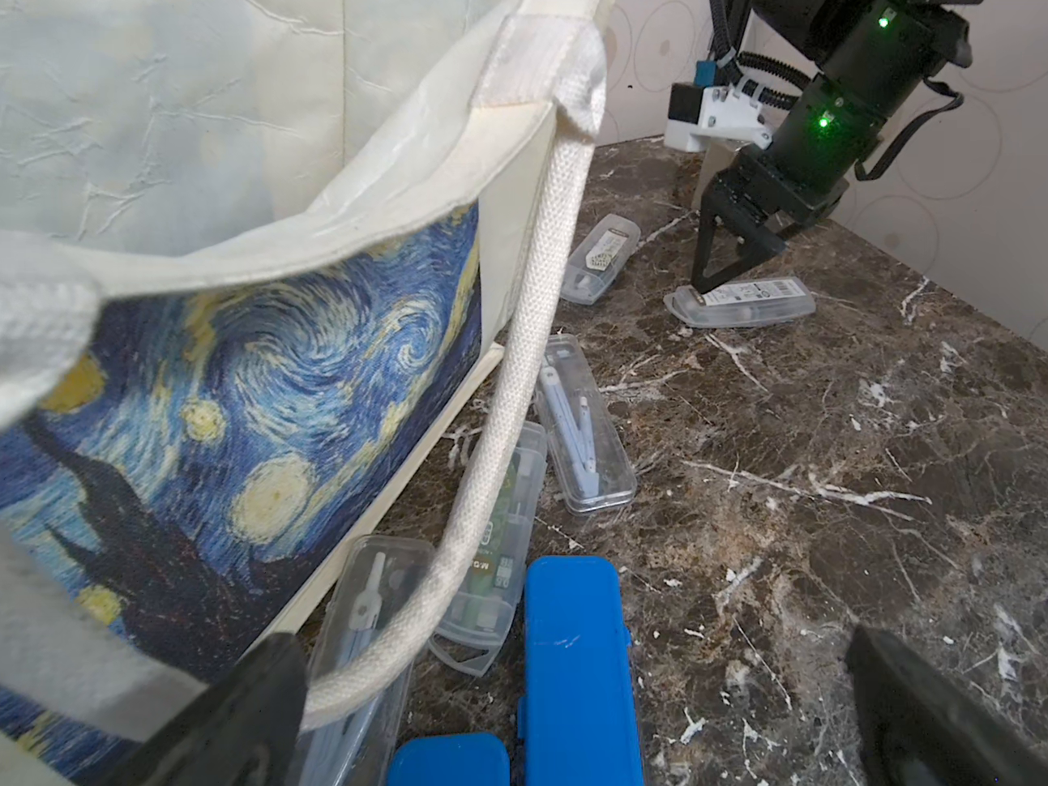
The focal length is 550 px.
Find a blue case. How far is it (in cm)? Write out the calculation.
Location: (578, 728)
Endpoints: (519, 705), (633, 695)
Size in pixels = √((633 - 519)² + (705 - 695)²) = 114 px
Real size ≈ 5.3 cm
Distance = focal length · real size / size in pixels = 550 · 5.3 / 114 = 25.6 cm
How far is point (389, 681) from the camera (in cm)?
18.9
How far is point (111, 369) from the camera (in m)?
0.130
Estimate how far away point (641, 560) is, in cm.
31.9
